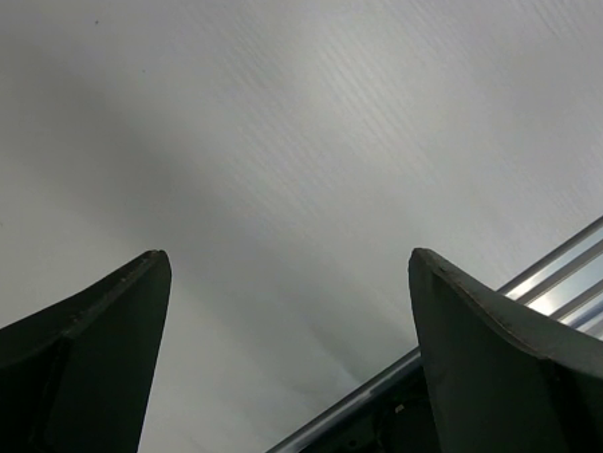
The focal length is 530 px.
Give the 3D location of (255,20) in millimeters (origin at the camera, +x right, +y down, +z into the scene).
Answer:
(-25, -110, 273)

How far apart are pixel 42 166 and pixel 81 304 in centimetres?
23.1

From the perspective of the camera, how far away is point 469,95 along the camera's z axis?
1.002ft

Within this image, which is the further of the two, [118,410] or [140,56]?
[140,56]

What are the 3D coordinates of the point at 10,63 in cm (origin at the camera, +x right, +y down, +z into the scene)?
(-15.7, -8.7, 26.9)

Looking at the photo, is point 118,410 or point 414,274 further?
point 414,274

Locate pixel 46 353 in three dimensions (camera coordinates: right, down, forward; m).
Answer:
(-0.038, 0.019, 0.078)

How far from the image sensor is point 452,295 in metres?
0.109

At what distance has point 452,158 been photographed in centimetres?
32.3

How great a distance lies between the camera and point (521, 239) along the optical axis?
1.170ft

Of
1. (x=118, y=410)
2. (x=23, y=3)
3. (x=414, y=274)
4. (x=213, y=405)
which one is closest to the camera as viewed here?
(x=118, y=410)

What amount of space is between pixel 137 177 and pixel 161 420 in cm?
19.8

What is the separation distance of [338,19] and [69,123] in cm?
16.1

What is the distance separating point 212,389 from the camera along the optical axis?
0.389 meters

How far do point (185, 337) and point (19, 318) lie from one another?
11.0 cm

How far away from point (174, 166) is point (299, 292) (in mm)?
120

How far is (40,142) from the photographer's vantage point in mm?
291

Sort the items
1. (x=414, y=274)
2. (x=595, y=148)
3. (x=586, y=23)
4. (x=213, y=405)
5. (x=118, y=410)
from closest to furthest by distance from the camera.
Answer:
(x=118, y=410)
(x=414, y=274)
(x=586, y=23)
(x=595, y=148)
(x=213, y=405)

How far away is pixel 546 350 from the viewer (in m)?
0.079

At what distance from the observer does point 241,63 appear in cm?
28.3

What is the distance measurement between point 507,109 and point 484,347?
254 millimetres

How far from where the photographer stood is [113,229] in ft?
1.054

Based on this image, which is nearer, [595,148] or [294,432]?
[595,148]
